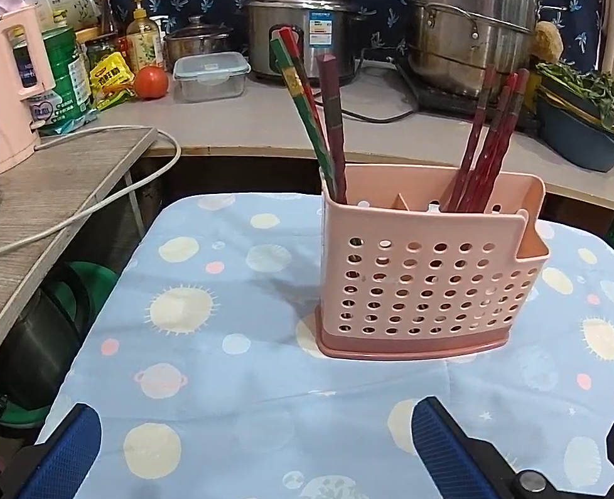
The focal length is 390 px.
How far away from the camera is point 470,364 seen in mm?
309

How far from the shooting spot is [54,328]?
47.1 centimetres

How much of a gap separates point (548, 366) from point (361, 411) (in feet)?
0.634

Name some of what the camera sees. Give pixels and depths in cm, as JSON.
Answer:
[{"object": "counter", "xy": [378, 134], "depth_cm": 60.0}, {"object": "stacked steel steamer", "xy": [472, 21], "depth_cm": 57.0}, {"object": "tomato", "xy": [152, 82], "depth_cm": 70.9}, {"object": "pink kettle", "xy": [1, 84], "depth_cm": 40.1}, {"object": "pink utensil caddy", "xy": [431, 272], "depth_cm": 25.8}, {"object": "dark red chopstick", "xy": [334, 121], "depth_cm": 18.0}]

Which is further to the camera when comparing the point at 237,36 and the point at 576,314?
the point at 237,36

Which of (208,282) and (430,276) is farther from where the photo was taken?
(208,282)

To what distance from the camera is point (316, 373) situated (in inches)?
11.90

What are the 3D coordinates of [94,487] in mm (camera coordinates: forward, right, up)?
(209, -150, -171)

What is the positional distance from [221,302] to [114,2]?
1.064 metres

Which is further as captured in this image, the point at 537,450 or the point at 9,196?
the point at 9,196

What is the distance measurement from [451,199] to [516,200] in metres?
0.071

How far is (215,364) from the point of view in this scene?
0.304 m

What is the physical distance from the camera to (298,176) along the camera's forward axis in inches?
23.36

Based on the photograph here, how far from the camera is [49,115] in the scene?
0.572m

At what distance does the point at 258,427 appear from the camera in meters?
0.263

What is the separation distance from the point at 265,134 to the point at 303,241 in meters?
0.227

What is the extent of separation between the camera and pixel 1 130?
42.6 cm

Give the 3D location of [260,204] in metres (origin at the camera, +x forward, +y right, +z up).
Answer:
(0.493, -0.058, 0.058)
